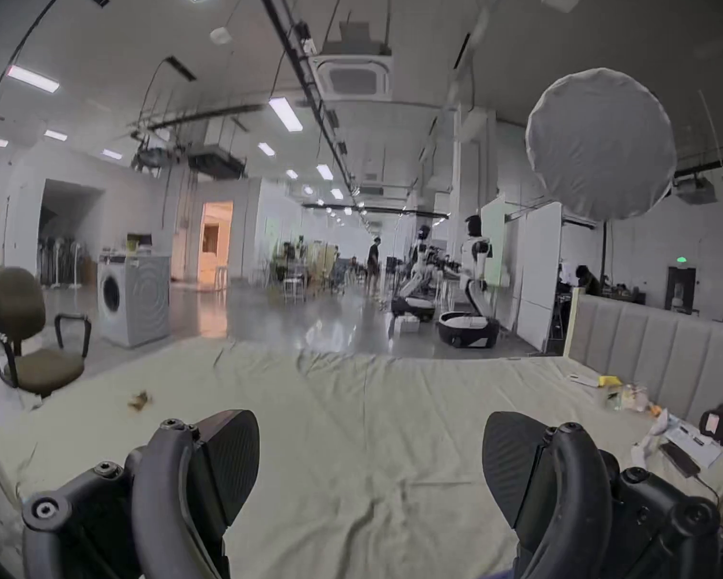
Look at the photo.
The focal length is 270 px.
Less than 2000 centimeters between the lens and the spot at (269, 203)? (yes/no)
Yes.

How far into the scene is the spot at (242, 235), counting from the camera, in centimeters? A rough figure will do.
It's 684 centimeters away.

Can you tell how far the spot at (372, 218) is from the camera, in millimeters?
Depth: 7638 millimeters.

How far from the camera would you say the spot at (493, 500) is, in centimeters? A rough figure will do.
I'd say 37 centimeters.

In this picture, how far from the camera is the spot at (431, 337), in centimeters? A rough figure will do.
Its depth is about 342 centimeters.

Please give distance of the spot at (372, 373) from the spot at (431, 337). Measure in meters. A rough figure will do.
Somewhere around 2.59 meters.

